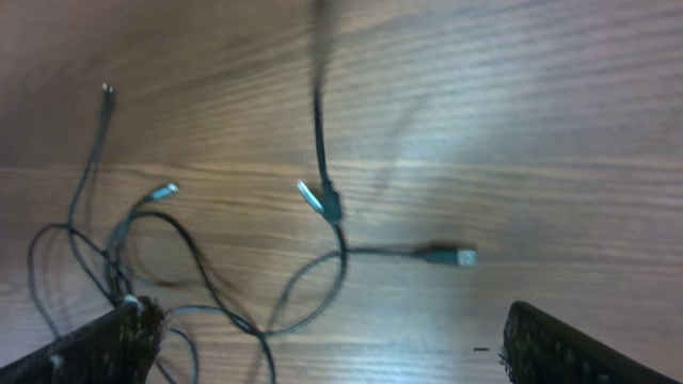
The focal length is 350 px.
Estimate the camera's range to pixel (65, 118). 41 cm
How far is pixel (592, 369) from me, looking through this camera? 6 cm
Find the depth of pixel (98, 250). 41 cm
